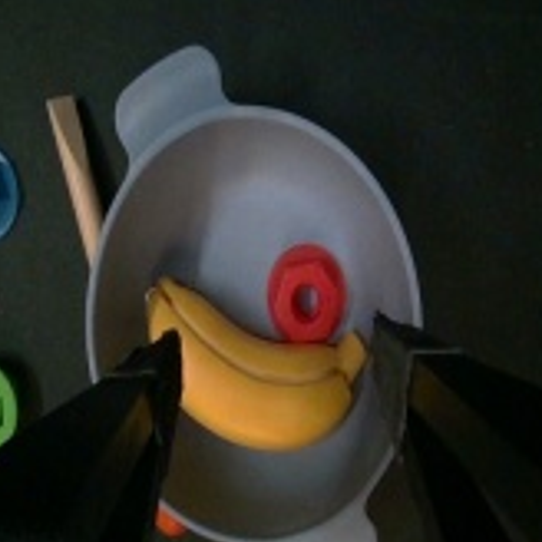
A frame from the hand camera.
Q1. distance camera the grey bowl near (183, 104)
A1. 21.8 cm.

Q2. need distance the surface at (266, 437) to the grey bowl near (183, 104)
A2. 11.0 cm.

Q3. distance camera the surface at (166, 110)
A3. 21.8 cm.

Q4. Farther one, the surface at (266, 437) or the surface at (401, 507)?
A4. The surface at (401, 507).

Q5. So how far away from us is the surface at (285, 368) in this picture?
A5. 22.0 cm.

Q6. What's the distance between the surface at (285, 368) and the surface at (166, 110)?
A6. 9.6 cm.

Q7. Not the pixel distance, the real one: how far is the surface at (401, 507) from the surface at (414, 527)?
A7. 1.0 cm.

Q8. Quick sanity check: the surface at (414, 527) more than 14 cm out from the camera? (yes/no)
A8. Yes.

